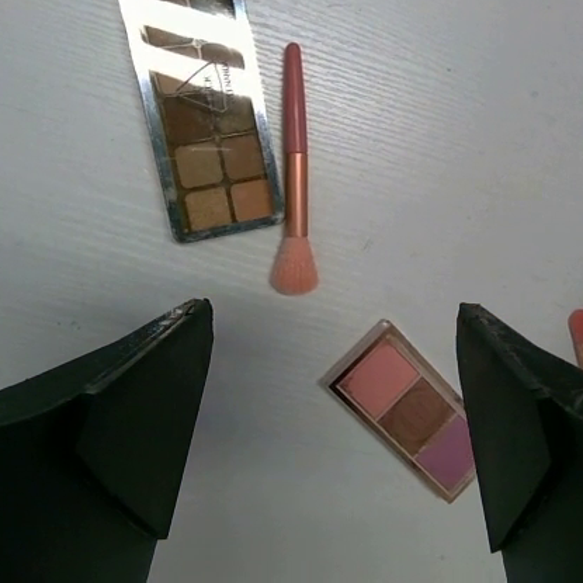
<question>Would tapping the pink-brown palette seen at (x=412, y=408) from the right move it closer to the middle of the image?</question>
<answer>Yes.</answer>
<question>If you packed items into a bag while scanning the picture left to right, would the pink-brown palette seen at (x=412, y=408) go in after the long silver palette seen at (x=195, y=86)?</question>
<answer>Yes.</answer>
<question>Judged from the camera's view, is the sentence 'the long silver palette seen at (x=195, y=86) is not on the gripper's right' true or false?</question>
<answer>True.</answer>
